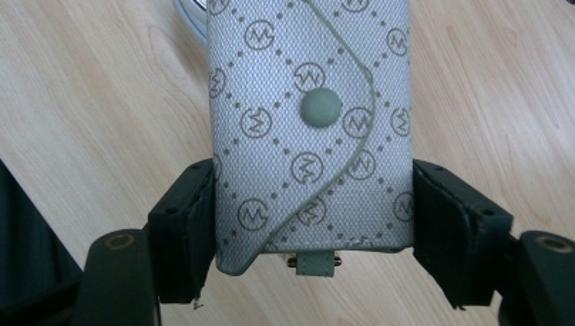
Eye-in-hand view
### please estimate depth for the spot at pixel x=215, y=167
86mm

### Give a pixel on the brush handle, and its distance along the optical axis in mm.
Not found

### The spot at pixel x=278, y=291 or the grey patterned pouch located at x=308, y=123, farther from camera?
The spot at pixel x=278, y=291

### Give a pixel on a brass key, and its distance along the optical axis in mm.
Can't see any brass key

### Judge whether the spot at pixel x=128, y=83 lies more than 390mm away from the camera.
No

